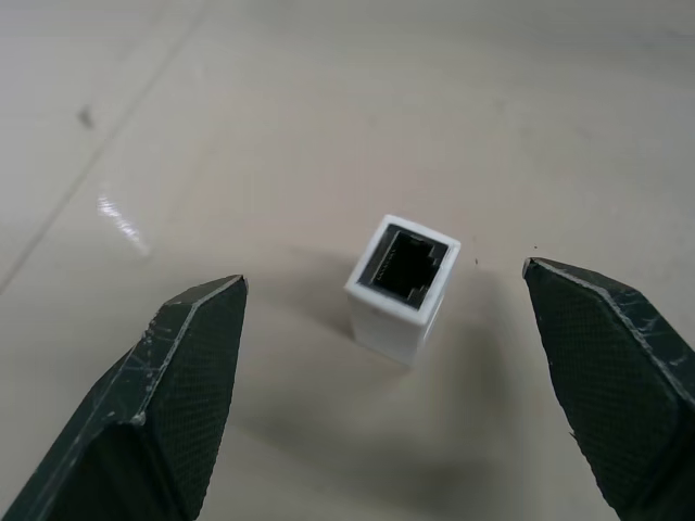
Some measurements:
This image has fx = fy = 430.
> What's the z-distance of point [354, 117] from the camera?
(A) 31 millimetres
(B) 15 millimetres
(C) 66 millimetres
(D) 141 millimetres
(D)
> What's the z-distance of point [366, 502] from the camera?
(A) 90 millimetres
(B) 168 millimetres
(A)
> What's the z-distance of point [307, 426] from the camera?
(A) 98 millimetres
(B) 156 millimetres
(A)
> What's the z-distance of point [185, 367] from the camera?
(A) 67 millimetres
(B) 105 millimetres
(A)
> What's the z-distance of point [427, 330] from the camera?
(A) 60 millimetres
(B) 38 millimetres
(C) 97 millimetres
(C)
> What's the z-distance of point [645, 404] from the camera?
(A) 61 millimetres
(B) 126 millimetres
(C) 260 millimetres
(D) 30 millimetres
(A)
